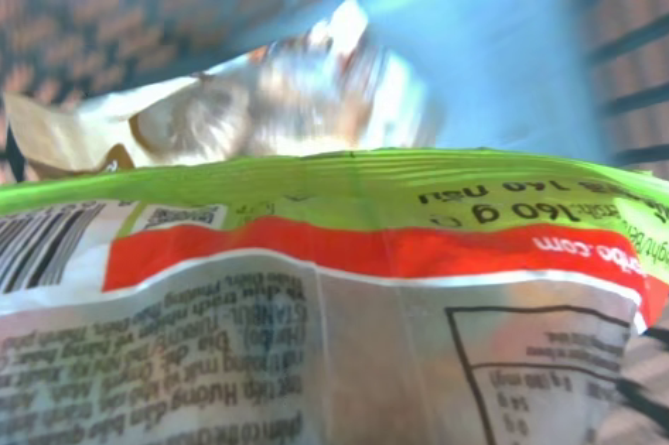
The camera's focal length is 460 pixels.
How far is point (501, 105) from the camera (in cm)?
32.9
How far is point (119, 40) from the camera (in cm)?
25.7
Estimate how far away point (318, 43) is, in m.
0.318
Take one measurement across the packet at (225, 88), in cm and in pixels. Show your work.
Real span ≈ 25.3 cm
Endpoints: (4, 108), (413, 72)
Apparent span = √((413 - 4)² + (108 - 72)²) = 411 px
